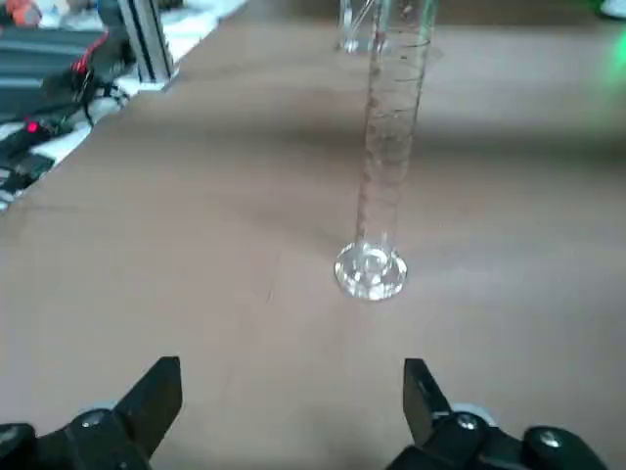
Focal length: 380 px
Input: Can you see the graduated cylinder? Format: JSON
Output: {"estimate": true}
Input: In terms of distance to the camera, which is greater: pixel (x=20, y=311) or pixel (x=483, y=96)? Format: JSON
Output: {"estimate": "pixel (x=483, y=96)"}
